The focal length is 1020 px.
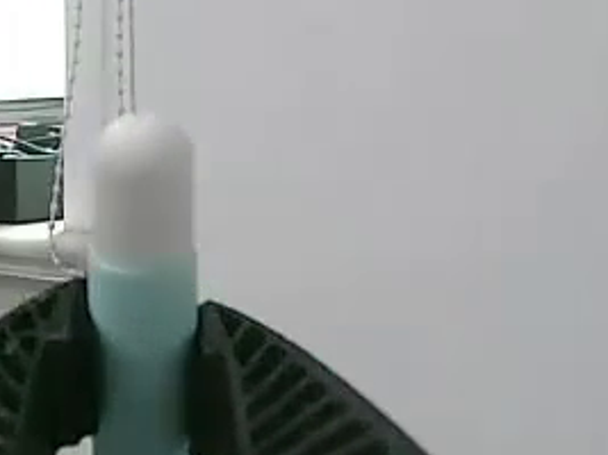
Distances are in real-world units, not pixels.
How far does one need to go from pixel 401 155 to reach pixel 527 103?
75mm

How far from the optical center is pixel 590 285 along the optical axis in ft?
1.638

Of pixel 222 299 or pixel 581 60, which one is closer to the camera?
pixel 581 60

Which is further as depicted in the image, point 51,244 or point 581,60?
point 51,244

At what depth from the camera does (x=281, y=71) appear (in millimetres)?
602

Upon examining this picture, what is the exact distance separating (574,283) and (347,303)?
0.433 ft

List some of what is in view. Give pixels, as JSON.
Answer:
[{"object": "pen", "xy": [142, 221]}]

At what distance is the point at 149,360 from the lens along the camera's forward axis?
4.93 inches

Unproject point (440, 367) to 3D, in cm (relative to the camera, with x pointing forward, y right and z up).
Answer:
(55.1, 7.0, -7.1)

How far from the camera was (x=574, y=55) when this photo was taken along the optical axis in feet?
1.629

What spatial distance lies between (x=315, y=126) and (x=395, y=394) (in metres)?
0.153

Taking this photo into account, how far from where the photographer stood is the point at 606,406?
498 millimetres

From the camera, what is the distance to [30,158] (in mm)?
762

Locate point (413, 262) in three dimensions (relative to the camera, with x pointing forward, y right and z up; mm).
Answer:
(557, 57, -18)

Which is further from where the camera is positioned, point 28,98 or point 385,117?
point 28,98

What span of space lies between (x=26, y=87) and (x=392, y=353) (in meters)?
0.636

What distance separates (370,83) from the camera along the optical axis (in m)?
0.566

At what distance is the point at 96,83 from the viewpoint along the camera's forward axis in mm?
693
